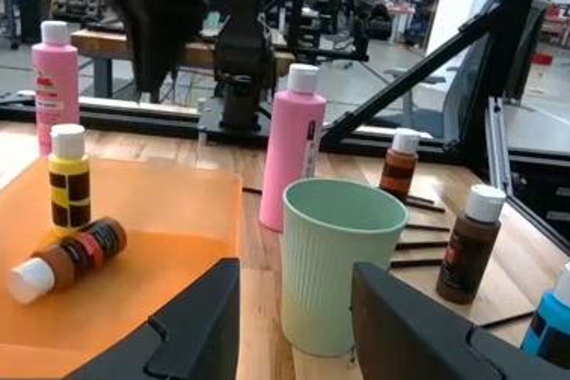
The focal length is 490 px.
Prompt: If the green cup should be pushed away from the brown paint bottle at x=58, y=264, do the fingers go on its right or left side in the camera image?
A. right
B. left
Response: B.

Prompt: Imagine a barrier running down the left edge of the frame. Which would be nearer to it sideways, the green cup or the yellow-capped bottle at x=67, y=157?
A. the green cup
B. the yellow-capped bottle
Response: B.

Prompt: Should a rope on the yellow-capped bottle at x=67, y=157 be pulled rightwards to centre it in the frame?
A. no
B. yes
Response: B.

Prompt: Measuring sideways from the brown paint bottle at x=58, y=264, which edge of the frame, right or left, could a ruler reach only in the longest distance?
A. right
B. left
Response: A.

